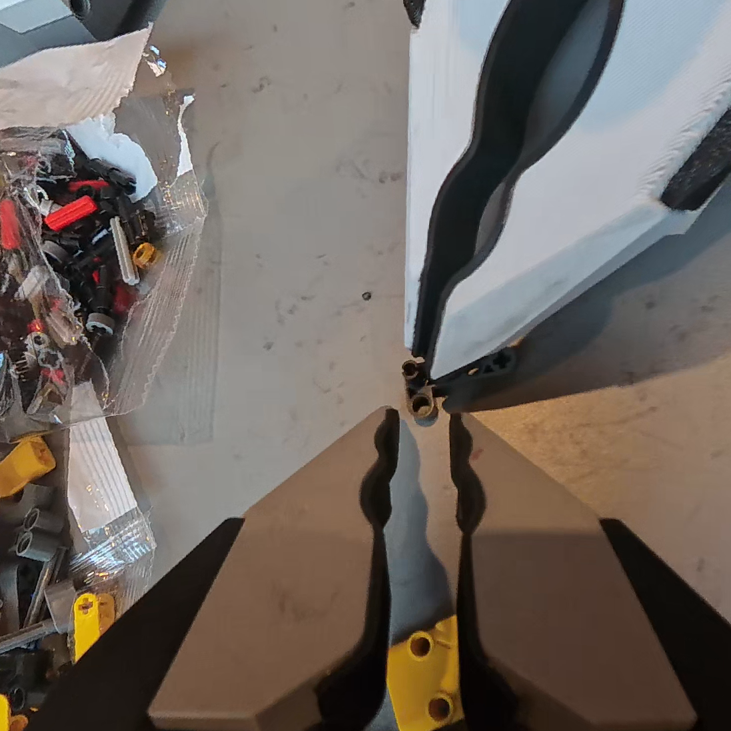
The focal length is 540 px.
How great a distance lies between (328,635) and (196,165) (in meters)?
0.171

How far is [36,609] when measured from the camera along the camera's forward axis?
0.545 feet

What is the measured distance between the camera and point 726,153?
0.077 m

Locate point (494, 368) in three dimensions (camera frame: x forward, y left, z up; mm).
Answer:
(150, -37, -3)

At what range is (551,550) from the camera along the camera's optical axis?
81 mm

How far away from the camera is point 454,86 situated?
4.30 inches

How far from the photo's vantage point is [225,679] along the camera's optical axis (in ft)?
0.210

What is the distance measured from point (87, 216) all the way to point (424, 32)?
133mm

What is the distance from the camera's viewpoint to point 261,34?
0.206 metres

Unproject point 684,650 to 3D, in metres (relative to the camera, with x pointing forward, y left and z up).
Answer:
(0.061, -0.043, -0.038)

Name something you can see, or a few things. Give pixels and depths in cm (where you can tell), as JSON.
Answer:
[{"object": "small dark connector", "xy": [420, 384]}, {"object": "yellow brick", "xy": [424, 685], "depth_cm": 12.5}]

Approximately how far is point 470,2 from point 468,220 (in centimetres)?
3.6

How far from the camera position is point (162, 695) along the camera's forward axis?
6.3 centimetres

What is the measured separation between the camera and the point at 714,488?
0.127 meters
